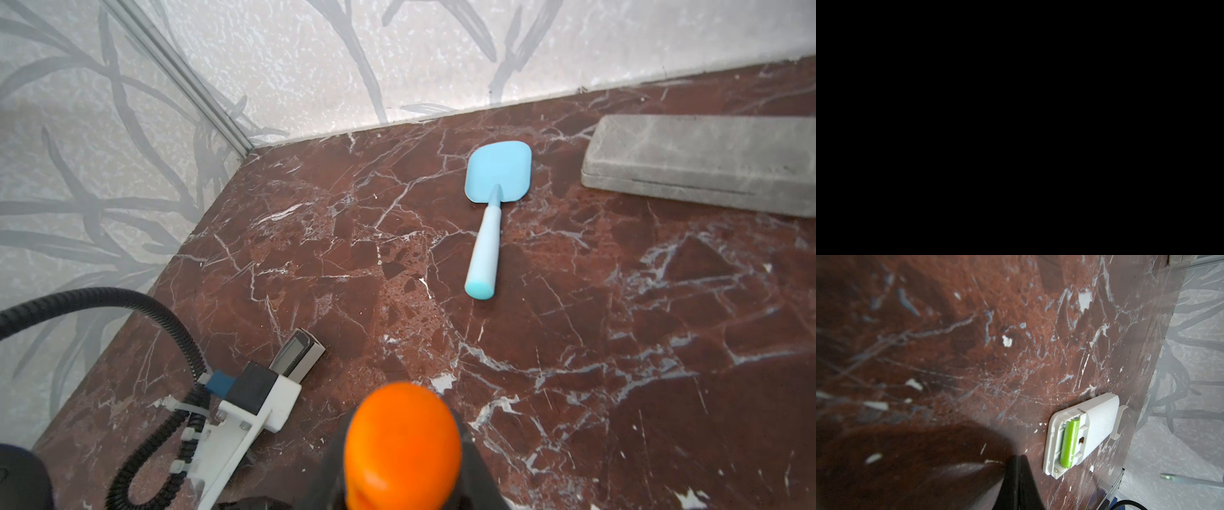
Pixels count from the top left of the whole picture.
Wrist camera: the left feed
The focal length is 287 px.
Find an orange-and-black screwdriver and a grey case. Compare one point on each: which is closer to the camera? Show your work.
Orange-and-black screwdriver: pixel (402, 440), depth ≈ 6.2 cm
Grey case: pixel (706, 168), depth ≈ 22.8 cm
Depths: 6.2 < 22.8
Closer to the camera: orange-and-black screwdriver
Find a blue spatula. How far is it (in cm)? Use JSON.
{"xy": [493, 207], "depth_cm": 30.8}
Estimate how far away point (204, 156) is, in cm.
65.1
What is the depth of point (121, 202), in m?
0.53
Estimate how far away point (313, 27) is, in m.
0.46
